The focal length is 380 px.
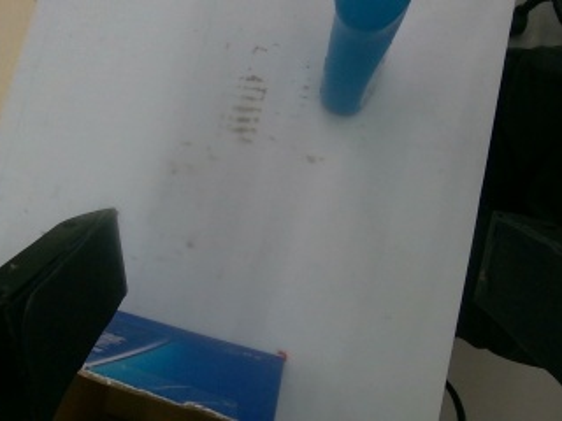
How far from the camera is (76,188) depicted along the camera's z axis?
1.257 feet

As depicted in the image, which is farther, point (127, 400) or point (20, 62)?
point (20, 62)

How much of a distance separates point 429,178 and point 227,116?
0.681ft

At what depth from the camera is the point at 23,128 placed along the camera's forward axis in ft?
1.294

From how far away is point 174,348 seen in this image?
0.290 m

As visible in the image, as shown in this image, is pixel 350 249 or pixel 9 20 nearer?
pixel 350 249

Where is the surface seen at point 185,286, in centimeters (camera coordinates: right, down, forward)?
(-9.3, 7.4, 36.5)

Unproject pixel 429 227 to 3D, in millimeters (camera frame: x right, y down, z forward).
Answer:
(139, 16, 366)

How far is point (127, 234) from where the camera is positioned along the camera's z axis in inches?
14.75

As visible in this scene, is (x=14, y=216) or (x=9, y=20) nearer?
(x=14, y=216)

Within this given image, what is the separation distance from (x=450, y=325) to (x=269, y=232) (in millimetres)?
186

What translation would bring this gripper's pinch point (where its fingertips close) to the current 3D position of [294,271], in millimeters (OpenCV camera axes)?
(8, 50, 250)

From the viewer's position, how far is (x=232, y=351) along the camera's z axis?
1.073 feet

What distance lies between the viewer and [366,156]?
0.377 metres

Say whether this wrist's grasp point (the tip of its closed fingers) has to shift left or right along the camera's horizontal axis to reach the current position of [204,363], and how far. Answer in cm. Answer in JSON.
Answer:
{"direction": "left", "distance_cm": 6.0}

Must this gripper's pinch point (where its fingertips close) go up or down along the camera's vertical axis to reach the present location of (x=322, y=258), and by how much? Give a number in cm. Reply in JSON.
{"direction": "down", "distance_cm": 3.8}

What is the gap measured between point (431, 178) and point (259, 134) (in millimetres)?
172

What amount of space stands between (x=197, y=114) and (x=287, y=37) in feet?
0.406

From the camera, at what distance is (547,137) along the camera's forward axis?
18.91 inches

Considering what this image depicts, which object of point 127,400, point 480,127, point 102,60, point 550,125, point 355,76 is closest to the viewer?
point 355,76

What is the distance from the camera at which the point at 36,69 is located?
0.404 meters

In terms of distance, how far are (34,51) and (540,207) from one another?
0.626 m

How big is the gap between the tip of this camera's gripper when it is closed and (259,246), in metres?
0.257

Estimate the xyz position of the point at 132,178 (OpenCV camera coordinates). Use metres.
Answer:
(-0.152, -0.033, 0.383)

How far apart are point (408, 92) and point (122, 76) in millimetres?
298

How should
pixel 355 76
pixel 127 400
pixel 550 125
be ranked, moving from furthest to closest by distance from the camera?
pixel 550 125 > pixel 127 400 > pixel 355 76

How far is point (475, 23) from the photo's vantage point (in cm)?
39.2
